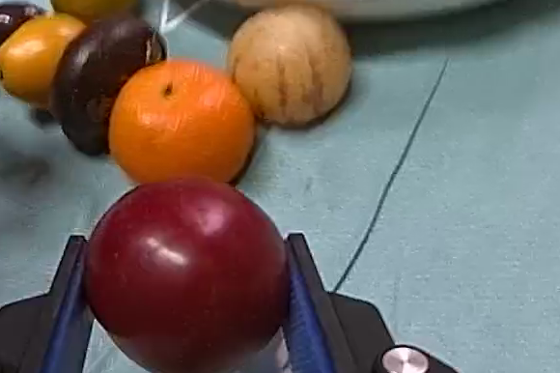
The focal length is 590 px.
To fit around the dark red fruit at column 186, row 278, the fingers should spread 3.6 cm.
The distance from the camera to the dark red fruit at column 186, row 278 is 9.4 cm.
